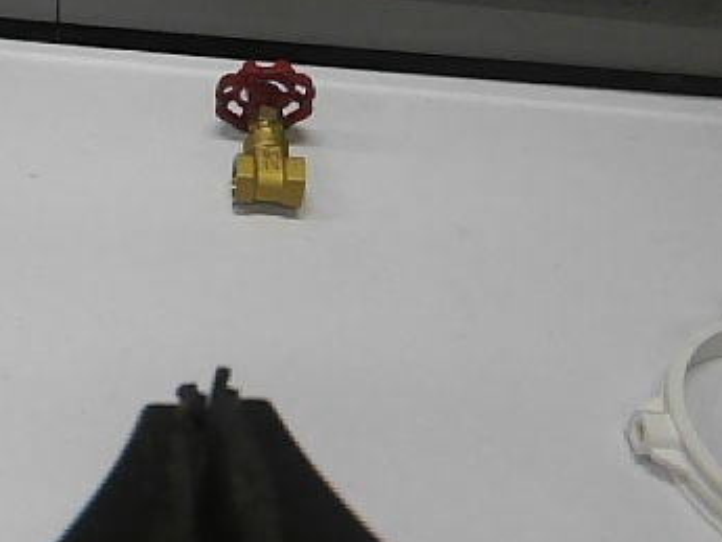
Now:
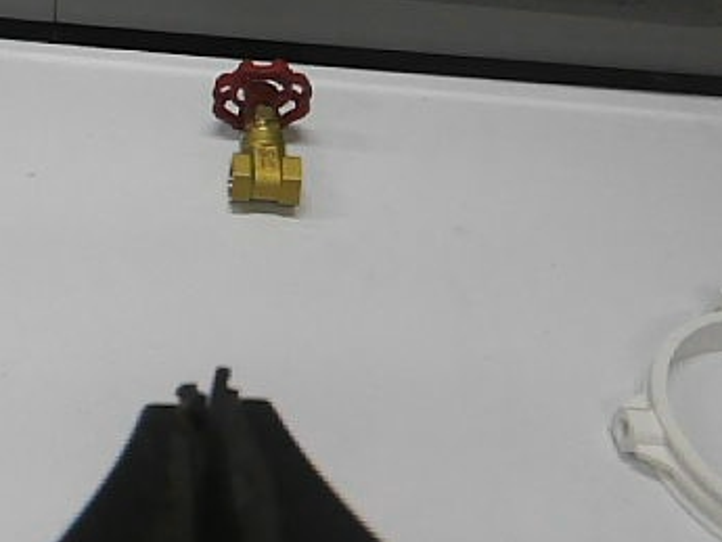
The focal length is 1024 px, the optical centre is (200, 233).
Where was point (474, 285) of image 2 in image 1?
[478, 287]
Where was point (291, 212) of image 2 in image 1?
[294, 213]
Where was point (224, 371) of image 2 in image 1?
[225, 371]
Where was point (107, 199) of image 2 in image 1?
[110, 200]
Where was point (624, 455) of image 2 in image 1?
[639, 457]
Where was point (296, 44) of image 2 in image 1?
[298, 45]
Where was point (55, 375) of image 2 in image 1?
[57, 376]
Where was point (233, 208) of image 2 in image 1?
[236, 209]
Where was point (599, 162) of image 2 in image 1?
[604, 163]
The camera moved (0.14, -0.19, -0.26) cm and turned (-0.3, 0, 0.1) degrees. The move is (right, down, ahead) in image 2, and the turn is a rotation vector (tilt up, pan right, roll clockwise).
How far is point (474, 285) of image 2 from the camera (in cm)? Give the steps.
Same point in image 1: (478, 287)
Lens distortion: small
Corrected for the turn = (478, 287) rotated by (0.3, 0, -0.1) degrees = (478, 281)
Disparity in x = 478 - 474 = 4 px, too small to triangulate
Estimated depth ≈ 48.3 cm
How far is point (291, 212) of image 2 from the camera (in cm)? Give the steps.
Same point in image 1: (294, 213)
Lens distortion: small
Corrected for the turn = (294, 213) rotated by (0.3, 0, -0.1) degrees = (294, 207)
Disparity in y = 207 - 212 = -5 px, too small to triangulate
Estimated depth ≈ 50.8 cm
